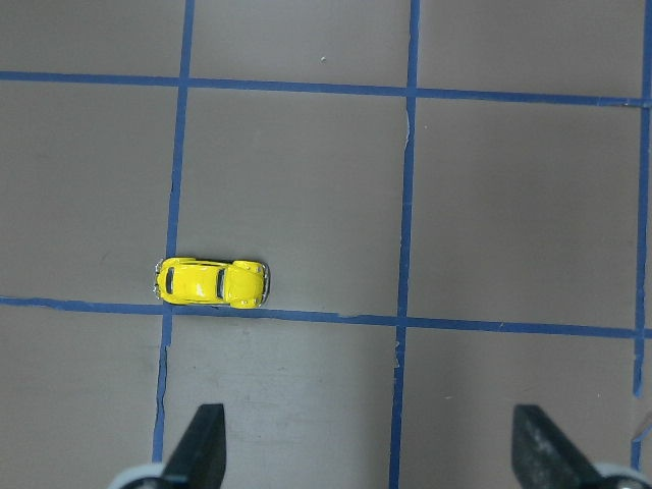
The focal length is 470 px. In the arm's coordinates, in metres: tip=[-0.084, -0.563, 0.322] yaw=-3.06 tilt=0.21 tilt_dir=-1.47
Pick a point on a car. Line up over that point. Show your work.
Car: pixel (212, 282)
Spot straight below the gripper: (346, 333)
Gap right in the picture: about -0.128 m
Gap up in the picture: about 0.055 m
Picture right, in the arm's axes = (cos(yaw), sin(yaw)) = (cos(-3.06), sin(-3.06)) = (-0.997, -0.082)
Picture up, in the arm's axes = (-sin(yaw), cos(yaw)) = (0.082, -0.997)
Move = gap right * picture right + gap up * picture up = -0.128 * (-0.997, -0.082) + 0.055 * (0.082, -0.997) = (0.132, -0.044) m
Goal = tip + move = (-0.084, -0.563) + (0.132, -0.044) = (0.048, -0.607) m
Distance to move = sqrt(0.132^2 + (-0.044)^2) = 0.139 m
Lined up already (within 0.02 m)? 0.139 >= 0.02, so no
